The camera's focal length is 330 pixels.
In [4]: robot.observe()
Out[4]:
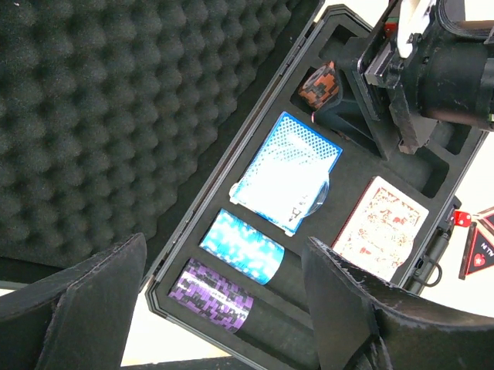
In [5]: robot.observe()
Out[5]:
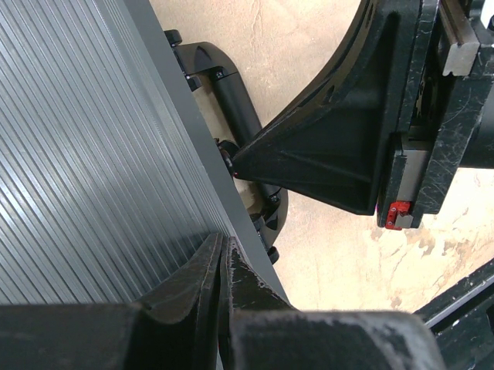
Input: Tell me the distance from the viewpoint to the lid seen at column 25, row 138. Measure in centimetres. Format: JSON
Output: {"value_cm": 11.8}
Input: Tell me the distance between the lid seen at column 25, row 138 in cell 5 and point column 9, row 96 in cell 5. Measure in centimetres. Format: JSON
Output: {"value_cm": 1.5}
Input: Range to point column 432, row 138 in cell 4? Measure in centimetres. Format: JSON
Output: {"value_cm": 35.4}
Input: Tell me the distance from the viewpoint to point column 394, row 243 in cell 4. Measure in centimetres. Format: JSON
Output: {"value_cm": 31.2}
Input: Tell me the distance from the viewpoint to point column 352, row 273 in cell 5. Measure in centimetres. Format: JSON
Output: {"value_cm": 30.7}
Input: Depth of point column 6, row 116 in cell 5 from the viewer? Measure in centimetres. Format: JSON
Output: {"value_cm": 11.5}
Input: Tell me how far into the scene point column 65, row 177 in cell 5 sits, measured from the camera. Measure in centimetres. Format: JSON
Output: {"value_cm": 12.4}
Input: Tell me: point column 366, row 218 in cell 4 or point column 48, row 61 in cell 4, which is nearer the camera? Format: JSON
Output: {"value": "point column 48, row 61 in cell 4"}
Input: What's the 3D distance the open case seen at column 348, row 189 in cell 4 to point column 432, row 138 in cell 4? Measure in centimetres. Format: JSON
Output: {"value_cm": 12.0}
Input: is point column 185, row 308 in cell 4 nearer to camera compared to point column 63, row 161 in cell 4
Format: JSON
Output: {"value": false}
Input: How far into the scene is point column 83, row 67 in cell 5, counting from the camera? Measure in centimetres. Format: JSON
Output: {"value_cm": 12.2}
